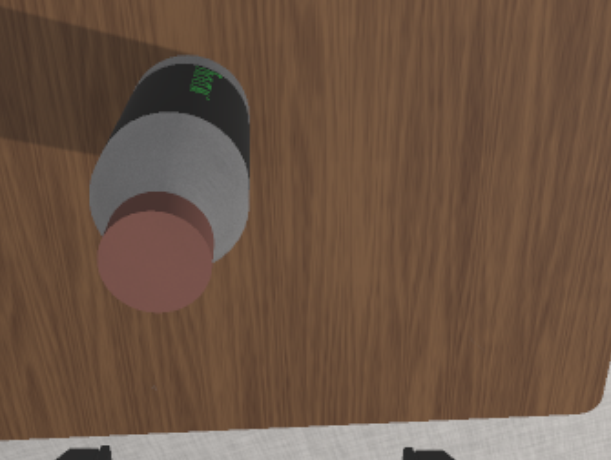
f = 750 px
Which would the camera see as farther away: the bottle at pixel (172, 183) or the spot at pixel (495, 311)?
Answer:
spot at pixel (495, 311)
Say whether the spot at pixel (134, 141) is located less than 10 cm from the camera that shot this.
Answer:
no
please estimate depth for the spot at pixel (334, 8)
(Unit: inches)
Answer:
11.8
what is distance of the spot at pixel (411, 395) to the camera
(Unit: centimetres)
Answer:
38.3
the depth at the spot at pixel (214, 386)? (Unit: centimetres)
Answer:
37.3
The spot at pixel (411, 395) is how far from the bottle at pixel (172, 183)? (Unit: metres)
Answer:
0.222
